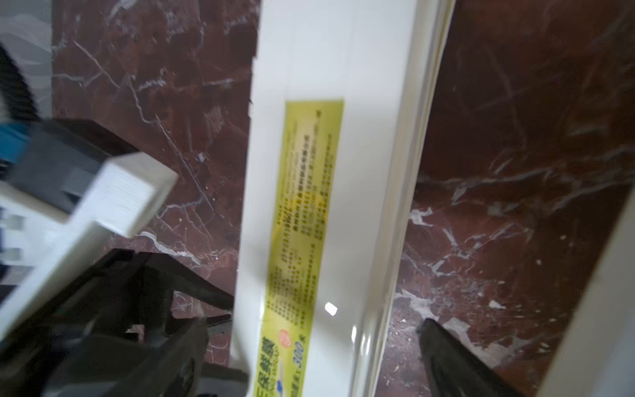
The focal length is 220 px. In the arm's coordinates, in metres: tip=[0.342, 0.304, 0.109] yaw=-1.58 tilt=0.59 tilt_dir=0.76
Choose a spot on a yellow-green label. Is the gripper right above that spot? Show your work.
Yellow-green label: at (312, 119)
Spot straight below the gripper: (315, 321)
Offset right in the image ≈ -0.004 m
Offset up in the image ≈ 0.084 m
Image right, in the arm's axes = (cos(yaw), sin(yaw)) = (cos(-1.58), sin(-1.58)) = (-0.009, -1.000)
Image up, in the arm's axes = (-sin(yaw), cos(yaw)) = (1.000, -0.009)
Move = offset right × image right + offset up × image up = -0.004 × (-0.009, -1.000) + 0.084 × (1.000, -0.009) = (0.084, 0.003) m
New position = tip + move = (0.342, 0.304) + (0.084, 0.003) = (0.426, 0.307) m
Distance to move = √(0.084² + 0.003²) = 0.084 m
Lined up (within 0.02 m)? 0.084 ≥ 0.02, so no
